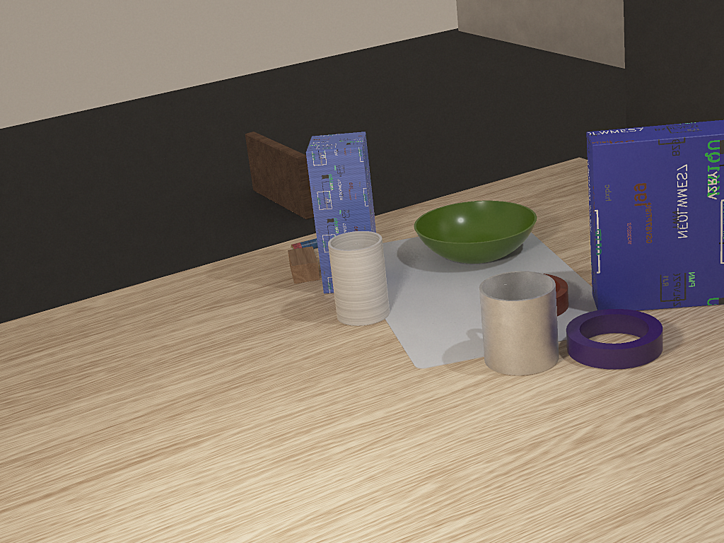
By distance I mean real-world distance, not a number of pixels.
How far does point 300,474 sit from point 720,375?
17.98 inches

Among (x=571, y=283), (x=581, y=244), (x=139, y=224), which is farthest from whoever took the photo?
(x=139, y=224)

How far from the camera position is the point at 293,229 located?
3.985 metres

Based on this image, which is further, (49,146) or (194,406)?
(49,146)

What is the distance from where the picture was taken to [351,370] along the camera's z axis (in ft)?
4.528

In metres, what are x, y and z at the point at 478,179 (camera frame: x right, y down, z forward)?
(0.409, -0.325, 4.269)

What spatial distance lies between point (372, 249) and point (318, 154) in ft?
0.495

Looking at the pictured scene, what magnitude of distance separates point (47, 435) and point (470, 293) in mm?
553

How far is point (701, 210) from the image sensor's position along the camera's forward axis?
1392mm

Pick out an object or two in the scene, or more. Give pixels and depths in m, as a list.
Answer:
- box (339, 191): 1.536 m
- block (303, 264): 1.630 m

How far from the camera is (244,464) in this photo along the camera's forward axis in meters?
1.212

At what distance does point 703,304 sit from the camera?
1.436m

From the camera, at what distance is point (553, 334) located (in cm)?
132.5

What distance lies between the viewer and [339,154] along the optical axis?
151.8 centimetres

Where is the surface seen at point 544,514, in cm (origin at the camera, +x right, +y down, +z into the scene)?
(16.2, 21.6, 107.7)

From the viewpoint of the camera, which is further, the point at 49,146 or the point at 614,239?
the point at 49,146

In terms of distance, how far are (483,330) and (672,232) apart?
0.851 feet

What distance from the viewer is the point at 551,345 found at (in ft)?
4.343
